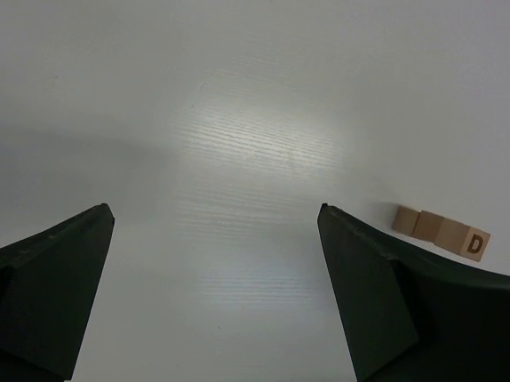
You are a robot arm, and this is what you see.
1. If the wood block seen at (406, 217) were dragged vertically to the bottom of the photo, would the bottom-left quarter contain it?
no
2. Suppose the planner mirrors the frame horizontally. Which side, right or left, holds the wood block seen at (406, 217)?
left
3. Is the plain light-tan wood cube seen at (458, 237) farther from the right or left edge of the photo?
left
